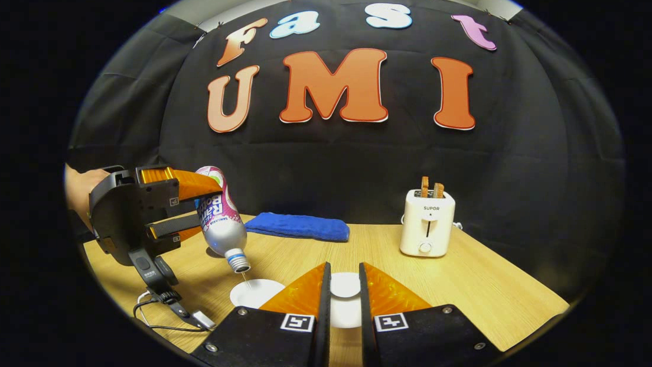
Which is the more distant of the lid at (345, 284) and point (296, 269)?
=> point (296, 269)
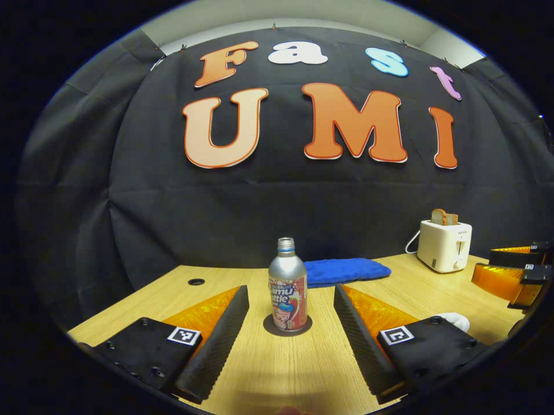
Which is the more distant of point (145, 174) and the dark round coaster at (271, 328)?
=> point (145, 174)
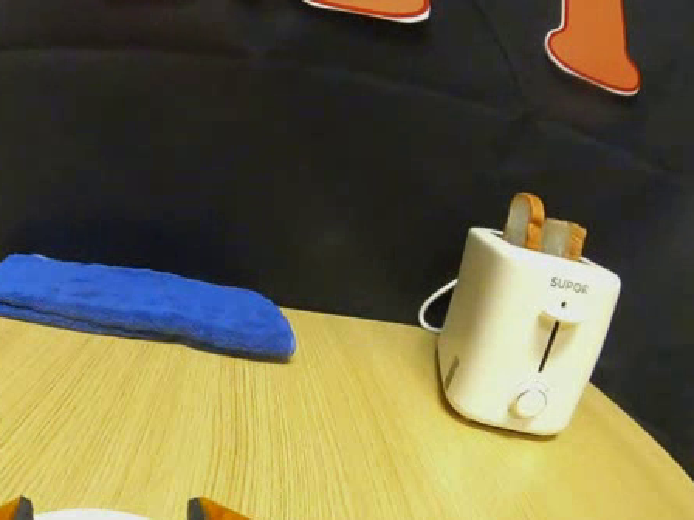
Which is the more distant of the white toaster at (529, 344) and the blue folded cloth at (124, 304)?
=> the blue folded cloth
